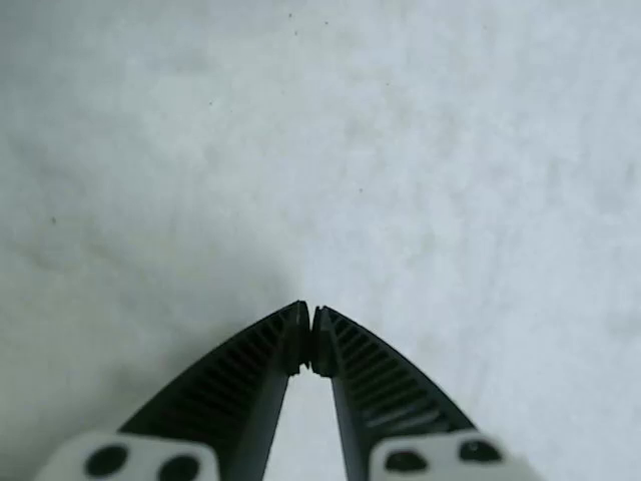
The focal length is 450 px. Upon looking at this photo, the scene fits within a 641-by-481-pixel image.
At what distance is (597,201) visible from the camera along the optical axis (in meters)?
0.18

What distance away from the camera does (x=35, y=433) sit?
126 mm

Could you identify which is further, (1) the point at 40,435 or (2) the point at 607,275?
(2) the point at 607,275

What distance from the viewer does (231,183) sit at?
0.14 m

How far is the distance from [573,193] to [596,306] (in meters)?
0.04

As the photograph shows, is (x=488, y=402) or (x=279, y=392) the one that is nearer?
(x=279, y=392)

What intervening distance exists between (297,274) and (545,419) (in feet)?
0.36

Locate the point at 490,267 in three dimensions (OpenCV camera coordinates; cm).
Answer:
(5.9, 1.0, 16.8)

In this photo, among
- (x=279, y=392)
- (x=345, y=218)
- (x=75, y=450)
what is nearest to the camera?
(x=75, y=450)

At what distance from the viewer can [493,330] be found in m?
0.17

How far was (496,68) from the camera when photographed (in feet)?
0.58

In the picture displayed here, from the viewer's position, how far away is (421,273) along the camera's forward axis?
6.33 inches

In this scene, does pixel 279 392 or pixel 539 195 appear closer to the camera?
pixel 279 392

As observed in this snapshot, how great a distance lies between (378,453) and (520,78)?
158mm

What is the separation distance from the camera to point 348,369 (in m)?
0.10

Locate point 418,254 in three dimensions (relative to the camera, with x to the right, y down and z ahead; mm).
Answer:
(31, 5, 161)

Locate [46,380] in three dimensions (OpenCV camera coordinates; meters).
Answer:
(-0.079, 0.039, 0.126)

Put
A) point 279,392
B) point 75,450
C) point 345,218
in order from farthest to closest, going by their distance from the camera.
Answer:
point 345,218 > point 279,392 > point 75,450

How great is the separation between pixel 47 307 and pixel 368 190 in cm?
10.5

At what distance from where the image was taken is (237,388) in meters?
0.09

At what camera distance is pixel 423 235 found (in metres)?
0.16

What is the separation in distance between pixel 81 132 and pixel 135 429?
3.60 inches

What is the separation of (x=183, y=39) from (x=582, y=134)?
0.16 meters
